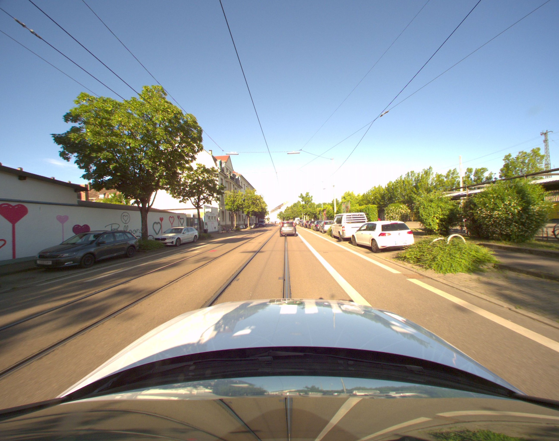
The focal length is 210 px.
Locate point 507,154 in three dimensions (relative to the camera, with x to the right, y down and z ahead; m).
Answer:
(25.61, -7.31, 23.84)

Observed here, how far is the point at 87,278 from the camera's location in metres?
6.69

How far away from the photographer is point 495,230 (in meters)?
8.59

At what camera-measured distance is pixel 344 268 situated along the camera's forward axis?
6.67 m

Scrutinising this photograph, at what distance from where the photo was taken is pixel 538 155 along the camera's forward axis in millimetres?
22490

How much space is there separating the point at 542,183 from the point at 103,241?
18.7 meters

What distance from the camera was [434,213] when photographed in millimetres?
11181

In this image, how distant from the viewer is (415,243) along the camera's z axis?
7492mm

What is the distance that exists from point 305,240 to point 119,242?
11.6m

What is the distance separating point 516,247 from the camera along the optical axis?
7.20 metres

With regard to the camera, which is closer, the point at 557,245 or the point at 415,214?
the point at 557,245

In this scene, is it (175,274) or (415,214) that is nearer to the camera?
(175,274)

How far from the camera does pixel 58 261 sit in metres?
8.09

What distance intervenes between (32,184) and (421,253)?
1755 centimetres

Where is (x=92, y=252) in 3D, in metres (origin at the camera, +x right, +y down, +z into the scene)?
(-8.20, 1.42, 9.00)

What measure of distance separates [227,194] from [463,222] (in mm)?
33961

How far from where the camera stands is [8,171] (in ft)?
30.5

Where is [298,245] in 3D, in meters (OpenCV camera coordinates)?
(0.93, 1.59, 12.69)

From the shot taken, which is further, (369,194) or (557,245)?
(369,194)

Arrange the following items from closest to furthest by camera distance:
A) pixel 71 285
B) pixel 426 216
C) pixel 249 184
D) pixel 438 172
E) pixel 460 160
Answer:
pixel 71 285, pixel 426 216, pixel 460 160, pixel 438 172, pixel 249 184

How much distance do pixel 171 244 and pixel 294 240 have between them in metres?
9.25

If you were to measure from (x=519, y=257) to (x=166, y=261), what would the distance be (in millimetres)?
12649

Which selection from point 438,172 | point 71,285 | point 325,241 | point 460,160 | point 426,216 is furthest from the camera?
point 438,172
